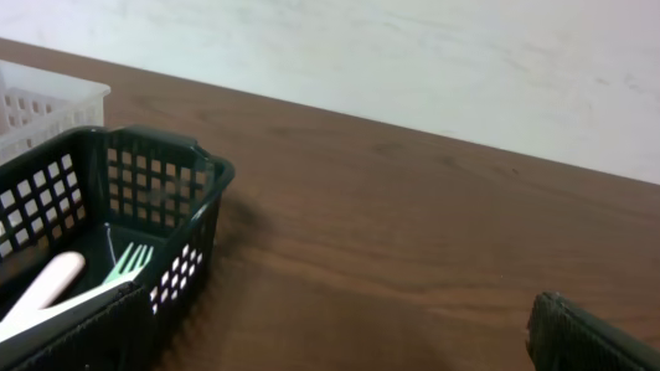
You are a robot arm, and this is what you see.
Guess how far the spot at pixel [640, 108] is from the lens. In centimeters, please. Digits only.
53.0

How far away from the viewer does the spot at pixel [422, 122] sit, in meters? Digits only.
0.589

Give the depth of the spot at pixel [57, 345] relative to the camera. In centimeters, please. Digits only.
6.7

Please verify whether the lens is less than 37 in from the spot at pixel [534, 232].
yes

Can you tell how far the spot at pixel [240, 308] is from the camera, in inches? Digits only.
11.6

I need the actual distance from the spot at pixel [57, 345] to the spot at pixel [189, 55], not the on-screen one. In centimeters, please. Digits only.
59.0

